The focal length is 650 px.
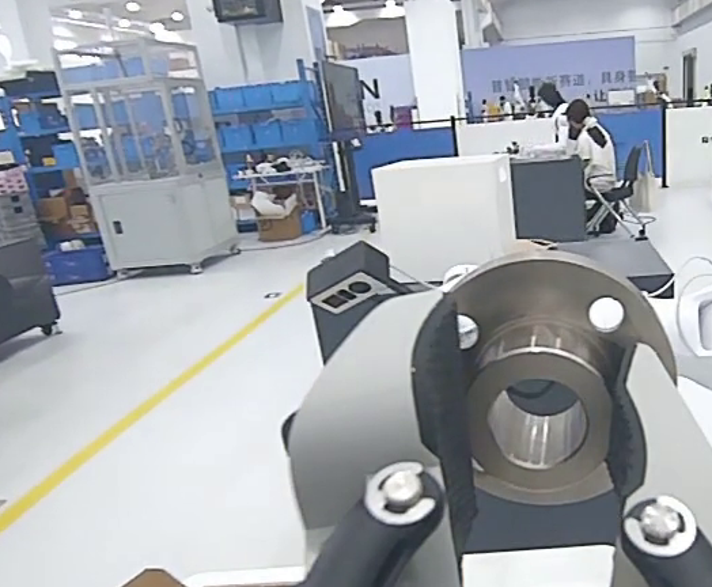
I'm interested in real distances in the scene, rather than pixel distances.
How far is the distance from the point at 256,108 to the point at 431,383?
7282mm

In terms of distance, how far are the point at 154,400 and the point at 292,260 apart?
3357 millimetres

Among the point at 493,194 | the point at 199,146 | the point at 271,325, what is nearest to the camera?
the point at 493,194

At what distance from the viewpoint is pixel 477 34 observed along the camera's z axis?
26.486 ft

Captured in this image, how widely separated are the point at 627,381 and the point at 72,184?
7709 mm

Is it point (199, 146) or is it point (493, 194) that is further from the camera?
point (199, 146)

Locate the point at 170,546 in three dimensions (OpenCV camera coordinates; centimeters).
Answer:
(-61.1, 83.8, 227.0)

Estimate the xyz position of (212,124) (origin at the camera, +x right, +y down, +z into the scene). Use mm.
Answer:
(-1378, -1664, 7192)

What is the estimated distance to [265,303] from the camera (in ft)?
17.411

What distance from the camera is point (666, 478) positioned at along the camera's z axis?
0.088 metres

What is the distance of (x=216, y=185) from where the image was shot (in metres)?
7.180

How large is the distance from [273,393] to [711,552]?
3.449 m

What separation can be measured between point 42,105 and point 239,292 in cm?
297.6

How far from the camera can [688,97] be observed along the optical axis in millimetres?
7028

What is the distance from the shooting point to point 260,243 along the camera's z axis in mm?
7975

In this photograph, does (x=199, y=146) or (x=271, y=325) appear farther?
(x=199, y=146)

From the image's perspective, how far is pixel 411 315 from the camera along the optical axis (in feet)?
0.402

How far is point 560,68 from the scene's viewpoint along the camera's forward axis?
293.77 inches

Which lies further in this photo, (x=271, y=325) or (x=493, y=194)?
(x=271, y=325)

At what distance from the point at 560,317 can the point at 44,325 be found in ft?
17.691

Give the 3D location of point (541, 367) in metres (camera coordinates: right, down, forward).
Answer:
(0.035, 0.014, 0.123)

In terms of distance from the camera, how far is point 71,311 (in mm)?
5795

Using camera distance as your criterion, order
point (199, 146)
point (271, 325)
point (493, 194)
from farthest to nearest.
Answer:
point (199, 146) > point (271, 325) > point (493, 194)
